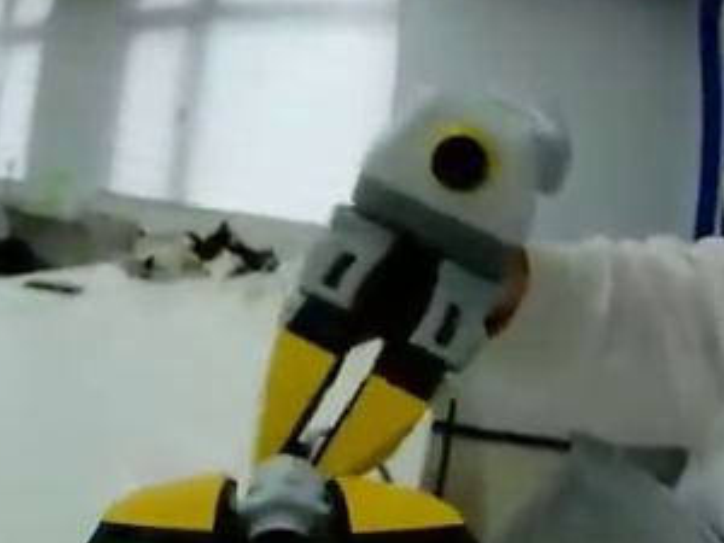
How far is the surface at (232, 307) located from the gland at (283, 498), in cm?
133.5cm
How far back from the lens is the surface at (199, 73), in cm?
247.7cm
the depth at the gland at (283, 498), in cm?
10.0cm
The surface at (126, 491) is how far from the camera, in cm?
48.1cm
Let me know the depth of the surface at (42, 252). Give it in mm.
2208mm
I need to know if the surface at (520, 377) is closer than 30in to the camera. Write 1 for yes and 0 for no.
1
